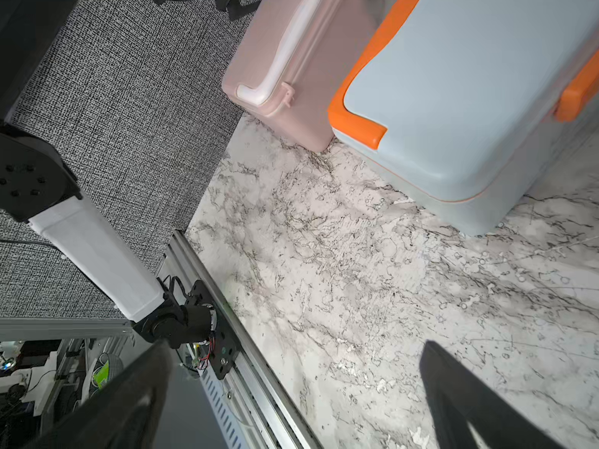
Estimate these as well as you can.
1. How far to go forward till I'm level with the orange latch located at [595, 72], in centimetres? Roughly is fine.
11 centimetres.
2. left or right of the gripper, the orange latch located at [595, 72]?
Right.
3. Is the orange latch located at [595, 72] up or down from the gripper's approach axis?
Up.
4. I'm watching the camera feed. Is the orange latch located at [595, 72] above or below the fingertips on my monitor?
Above.
